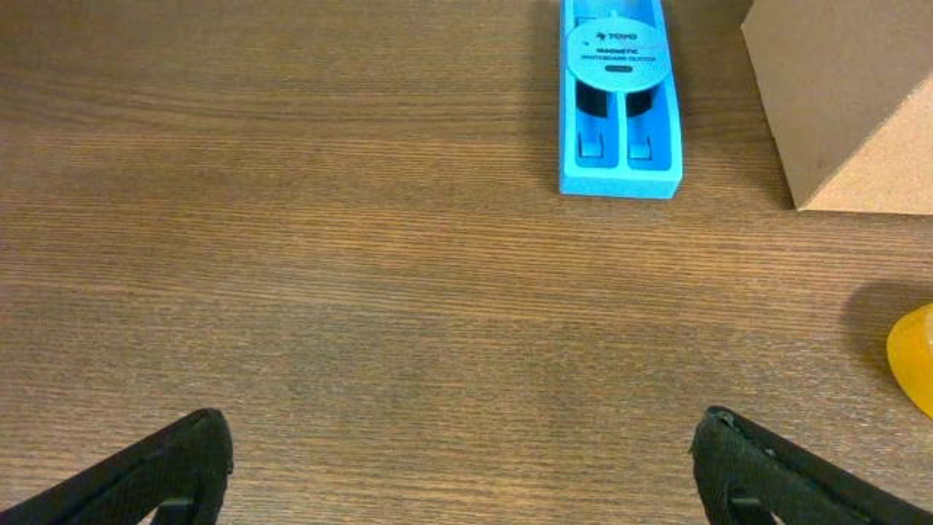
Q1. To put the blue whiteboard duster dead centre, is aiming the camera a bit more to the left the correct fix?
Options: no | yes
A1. no

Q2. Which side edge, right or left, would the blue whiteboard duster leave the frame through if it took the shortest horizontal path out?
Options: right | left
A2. right

